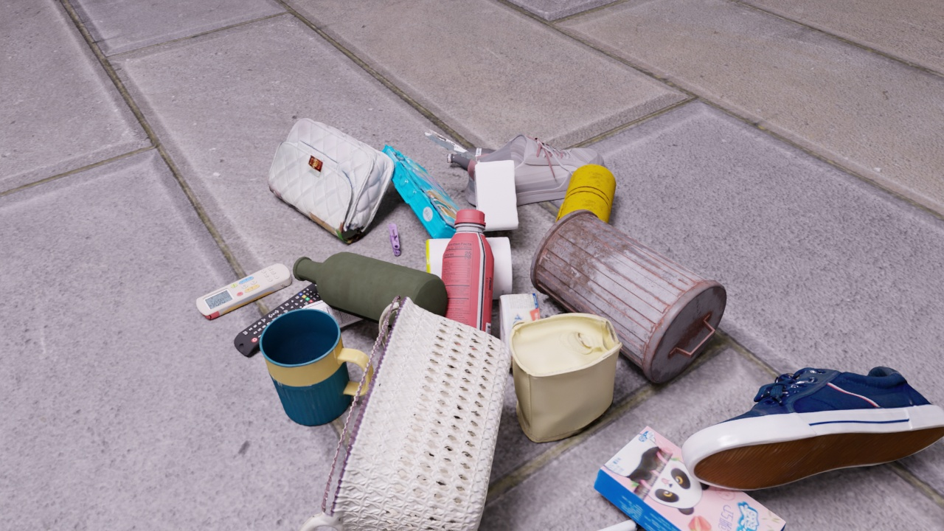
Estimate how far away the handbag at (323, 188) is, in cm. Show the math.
Opposite edges: (275, 151), (379, 205)
Physical size parallel to the image plane ≈ 17.4 cm
Size in pixels = √((379 - 275)² + (205 - 151)²) = 117 px
Focal length ≈ 680 px
Distance from the camera = focal length · physical size / size in pixels = 680 · 17.4 / 117 = 101.1 cm
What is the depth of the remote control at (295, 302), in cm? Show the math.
Opposite edges: (237, 350), (317, 290)
Physical size parallel to the image plane ≈ 12.7 cm
Size in pixels = √((317 - 237)² + (350 - 290)²) = 100 px
Distance from the camera = focal length · physical size / size in pixels = 680 · 12.7 / 100 = 86.4 cm
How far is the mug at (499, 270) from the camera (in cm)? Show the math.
Opposite edges: (425, 267), (512, 267)
Physical size parallel to the image plane ≈ 11.1 cm
Size in pixels = 512 - 425 = 87 px
Distance from the camera = focal length · physical size / size in pixels = 680 · 11.1 / 87 = 86.8 cm
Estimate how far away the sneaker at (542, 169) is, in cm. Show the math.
Opposite edges: (472, 157), (602, 158)
Physical size parallel to the image plane ≈ 20.2 cm
Size in pixels = √((602 - 472)² + (158 - 157)²) = 130 px
Distance from the camera = focal length · physical size / size in pixels = 680 · 20.2 / 130 = 105.7 cm
